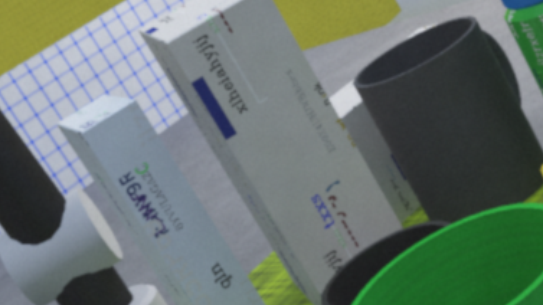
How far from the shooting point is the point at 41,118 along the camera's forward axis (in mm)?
1454

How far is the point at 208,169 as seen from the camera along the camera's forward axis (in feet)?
3.949

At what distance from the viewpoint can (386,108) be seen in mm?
665

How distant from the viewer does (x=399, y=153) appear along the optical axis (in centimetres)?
68.2

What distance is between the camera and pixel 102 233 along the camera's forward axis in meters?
0.777

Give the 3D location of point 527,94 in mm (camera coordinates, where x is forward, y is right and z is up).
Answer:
(854, 205, 47)

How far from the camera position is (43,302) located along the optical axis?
78.0 cm

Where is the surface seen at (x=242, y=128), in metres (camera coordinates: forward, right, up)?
(0.578, -0.015, 0.013)

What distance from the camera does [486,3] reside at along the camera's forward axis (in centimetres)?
121.3

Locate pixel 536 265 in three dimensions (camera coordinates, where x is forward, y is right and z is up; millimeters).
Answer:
(397, 98, -42)

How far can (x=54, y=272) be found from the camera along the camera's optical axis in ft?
2.512

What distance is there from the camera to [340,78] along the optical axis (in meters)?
1.261
